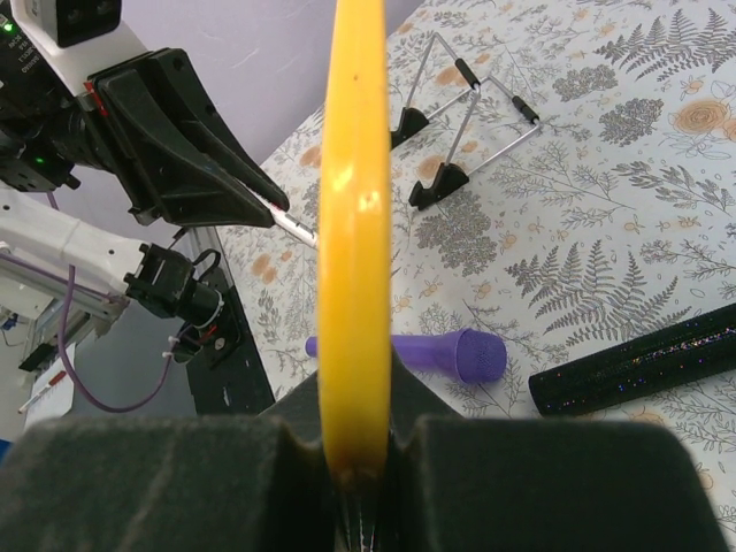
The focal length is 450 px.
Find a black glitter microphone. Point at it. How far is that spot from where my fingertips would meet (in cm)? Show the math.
Where the fingertips would meet: at (364, 339), depth ≈ 14.9 cm
Black glitter microphone: at (694, 350), depth ≈ 29.6 cm
Forward = object depth - fingertip depth = 29.6 - 14.9 = 14.7 cm
Right of the fingertips ≈ 21.7 cm
Down from the fingertips ≈ 2.7 cm
Distance = √(forward² + right² + down²) = √(14.7² + 21.7² + 2.7²) = 26.3 cm
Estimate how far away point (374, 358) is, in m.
0.062
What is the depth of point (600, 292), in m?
0.386
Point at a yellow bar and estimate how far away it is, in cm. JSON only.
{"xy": [353, 276], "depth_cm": 6.0}
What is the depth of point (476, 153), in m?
0.557
